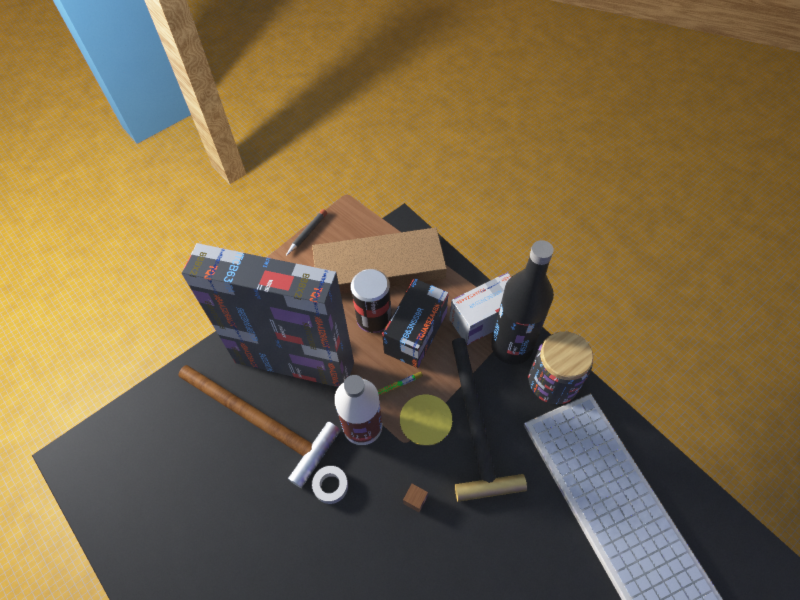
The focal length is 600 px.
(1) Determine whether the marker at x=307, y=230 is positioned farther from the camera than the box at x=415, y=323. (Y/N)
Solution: Y
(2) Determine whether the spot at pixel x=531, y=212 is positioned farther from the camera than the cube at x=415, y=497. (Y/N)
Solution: Y
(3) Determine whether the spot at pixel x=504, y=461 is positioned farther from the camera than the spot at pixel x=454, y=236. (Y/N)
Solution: N
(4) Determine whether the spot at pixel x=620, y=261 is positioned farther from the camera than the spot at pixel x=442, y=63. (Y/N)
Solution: N
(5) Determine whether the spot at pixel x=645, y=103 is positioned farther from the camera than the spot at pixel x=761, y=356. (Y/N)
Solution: Y
